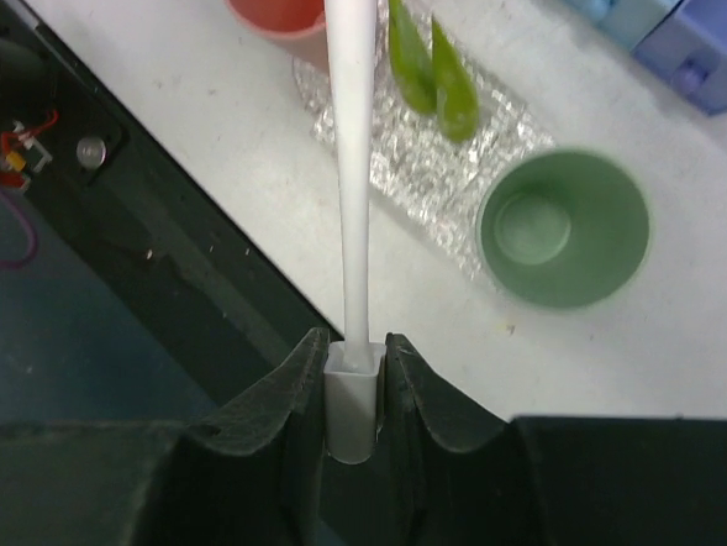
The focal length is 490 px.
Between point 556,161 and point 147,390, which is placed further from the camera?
point 147,390

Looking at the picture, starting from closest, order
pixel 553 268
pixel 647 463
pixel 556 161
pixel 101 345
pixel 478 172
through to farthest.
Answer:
pixel 647 463, pixel 556 161, pixel 553 268, pixel 478 172, pixel 101 345

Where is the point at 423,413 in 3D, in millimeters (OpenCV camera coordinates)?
(10, 23, 80)

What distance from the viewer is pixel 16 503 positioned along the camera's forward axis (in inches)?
1.17

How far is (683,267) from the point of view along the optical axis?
0.357m

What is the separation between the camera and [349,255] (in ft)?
0.427

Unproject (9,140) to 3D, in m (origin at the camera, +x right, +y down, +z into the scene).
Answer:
(-0.326, -0.122, 0.444)

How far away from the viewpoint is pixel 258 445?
0.056m

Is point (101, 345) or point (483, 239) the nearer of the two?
point (483, 239)

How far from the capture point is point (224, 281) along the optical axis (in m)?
0.438

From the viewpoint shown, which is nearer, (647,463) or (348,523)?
(647,463)

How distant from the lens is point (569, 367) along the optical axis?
38.3cm

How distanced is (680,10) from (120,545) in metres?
0.355

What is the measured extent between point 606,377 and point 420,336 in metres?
0.149

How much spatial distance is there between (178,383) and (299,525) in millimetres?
415

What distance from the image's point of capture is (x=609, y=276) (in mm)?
262

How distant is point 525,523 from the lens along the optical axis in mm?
36

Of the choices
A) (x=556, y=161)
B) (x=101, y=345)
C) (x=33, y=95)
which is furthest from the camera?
(x=101, y=345)

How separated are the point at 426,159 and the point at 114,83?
0.293 meters

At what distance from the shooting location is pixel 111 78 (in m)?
0.440

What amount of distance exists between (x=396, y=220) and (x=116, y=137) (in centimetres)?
26.5

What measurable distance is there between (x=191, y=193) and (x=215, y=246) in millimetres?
52

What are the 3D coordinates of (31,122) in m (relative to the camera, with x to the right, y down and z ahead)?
(-0.303, -0.137, 0.441)
